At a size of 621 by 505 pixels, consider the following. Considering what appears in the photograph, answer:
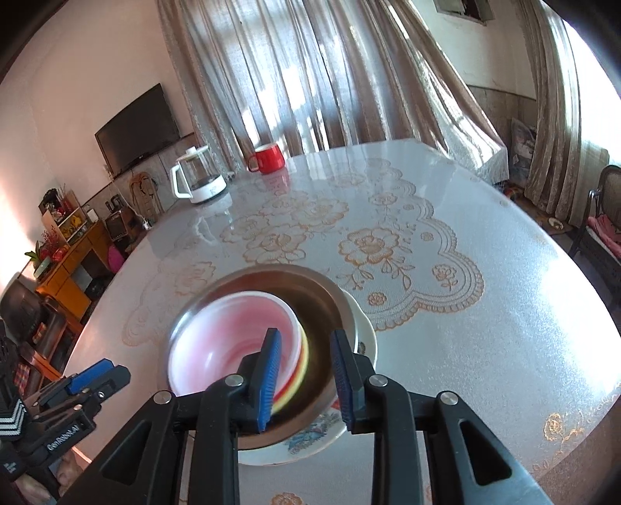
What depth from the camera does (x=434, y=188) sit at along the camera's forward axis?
0.42 m

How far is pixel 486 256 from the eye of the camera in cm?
25.7

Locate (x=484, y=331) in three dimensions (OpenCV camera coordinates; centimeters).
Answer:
(18.7, 6.2, 18.8)

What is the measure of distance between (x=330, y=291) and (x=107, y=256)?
10.158ft

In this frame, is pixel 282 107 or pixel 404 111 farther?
pixel 282 107

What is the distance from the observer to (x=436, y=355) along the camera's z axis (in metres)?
0.19

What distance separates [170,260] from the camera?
466 millimetres

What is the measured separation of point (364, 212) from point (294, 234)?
131mm

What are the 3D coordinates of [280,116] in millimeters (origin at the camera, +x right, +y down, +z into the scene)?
(-174, -1176, 1541)

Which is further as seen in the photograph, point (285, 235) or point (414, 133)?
point (414, 133)

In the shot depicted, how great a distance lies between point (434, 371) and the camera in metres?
0.18

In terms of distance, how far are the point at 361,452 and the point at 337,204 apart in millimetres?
411

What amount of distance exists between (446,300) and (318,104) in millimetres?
1782

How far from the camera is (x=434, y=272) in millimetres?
265

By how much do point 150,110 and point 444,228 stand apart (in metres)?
2.37

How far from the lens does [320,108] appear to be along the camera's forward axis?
149.4 centimetres

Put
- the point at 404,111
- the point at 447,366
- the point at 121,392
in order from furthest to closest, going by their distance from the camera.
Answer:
the point at 404,111, the point at 121,392, the point at 447,366

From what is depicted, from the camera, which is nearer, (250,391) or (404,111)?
(250,391)

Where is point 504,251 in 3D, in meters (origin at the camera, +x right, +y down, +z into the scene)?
(0.289, -0.029, 0.252)

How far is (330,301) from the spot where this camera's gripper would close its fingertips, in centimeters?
6.5

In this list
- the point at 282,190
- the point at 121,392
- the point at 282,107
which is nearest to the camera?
the point at 121,392

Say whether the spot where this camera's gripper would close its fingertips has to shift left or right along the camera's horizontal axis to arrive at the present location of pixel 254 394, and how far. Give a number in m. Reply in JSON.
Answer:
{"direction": "left", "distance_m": 0.018}

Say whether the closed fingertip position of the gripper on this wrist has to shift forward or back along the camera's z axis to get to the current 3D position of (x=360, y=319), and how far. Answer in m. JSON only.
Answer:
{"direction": "forward", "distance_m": 0.071}

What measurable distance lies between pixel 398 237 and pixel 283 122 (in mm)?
1680

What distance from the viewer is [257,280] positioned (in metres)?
0.23

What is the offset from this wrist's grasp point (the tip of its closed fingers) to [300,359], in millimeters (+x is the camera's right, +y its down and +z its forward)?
(-3, 23, 26)

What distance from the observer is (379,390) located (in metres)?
0.07
